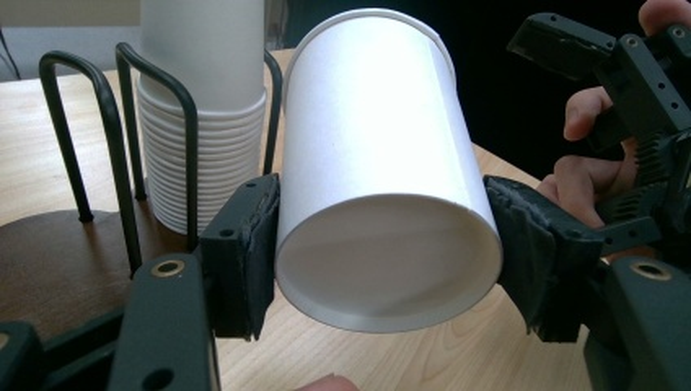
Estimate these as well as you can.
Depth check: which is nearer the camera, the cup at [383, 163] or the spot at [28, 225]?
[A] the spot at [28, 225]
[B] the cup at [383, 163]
B
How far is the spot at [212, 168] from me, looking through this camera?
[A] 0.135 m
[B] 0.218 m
B
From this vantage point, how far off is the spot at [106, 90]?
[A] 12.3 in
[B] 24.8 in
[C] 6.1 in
C
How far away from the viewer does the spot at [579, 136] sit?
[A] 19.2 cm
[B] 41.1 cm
A
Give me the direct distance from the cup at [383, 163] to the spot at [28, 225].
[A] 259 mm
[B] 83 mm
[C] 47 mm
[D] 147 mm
A
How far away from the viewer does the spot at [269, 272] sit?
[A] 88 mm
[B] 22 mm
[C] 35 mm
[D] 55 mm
A
